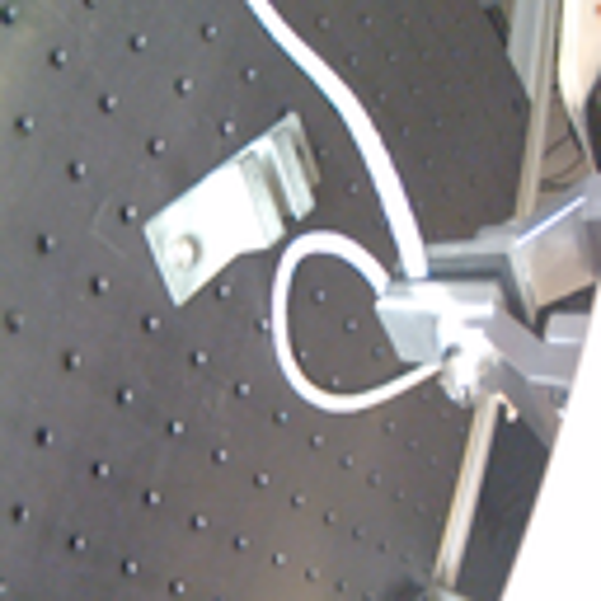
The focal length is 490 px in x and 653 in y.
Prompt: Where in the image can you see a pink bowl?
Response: I can't find the pink bowl in this picture.

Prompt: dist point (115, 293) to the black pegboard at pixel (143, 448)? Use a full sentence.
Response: Point (115, 293) and the black pegboard at pixel (143, 448) are 4.9 centimetres apart.

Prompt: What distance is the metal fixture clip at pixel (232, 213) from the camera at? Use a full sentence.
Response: The metal fixture clip at pixel (232, 213) appears at a camera distance of 20.3 centimetres.

